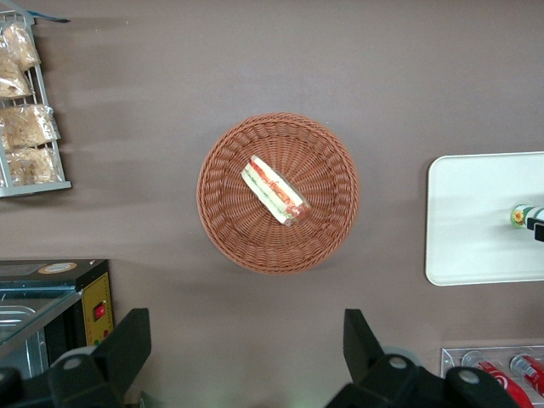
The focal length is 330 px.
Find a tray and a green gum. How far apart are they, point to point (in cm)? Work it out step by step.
Tray: at (475, 221), depth: about 63.7 cm
Green gum: at (520, 216), depth: about 60.7 cm
Gap in the image plane: about 6.7 cm
Depth gap = 63.7 - 60.7 = 3.0 cm
Distance = sqrt(gap in the image plane^2 + depth gap^2) = sqrt(6.7^2 + 3.0^2) = 7.3 cm
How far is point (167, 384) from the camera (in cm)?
68.0
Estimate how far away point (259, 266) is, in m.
0.584
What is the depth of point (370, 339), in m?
0.117
